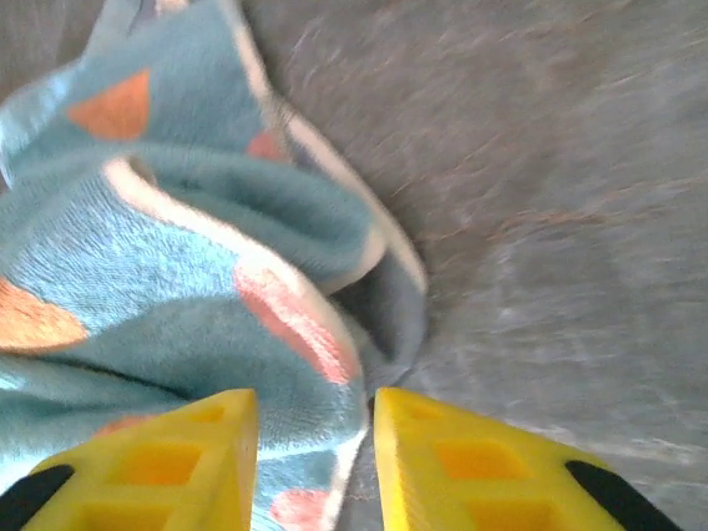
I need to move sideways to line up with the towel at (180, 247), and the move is 3.5 centimetres to the left.
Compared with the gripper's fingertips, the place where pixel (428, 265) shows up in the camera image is higher.
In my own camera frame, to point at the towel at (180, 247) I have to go up.
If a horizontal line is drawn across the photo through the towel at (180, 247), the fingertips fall below it.
